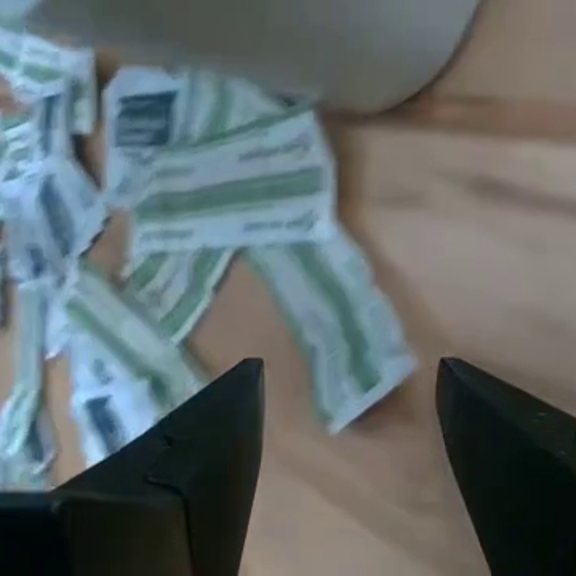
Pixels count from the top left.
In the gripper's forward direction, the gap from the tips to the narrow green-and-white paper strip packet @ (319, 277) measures 31 mm.
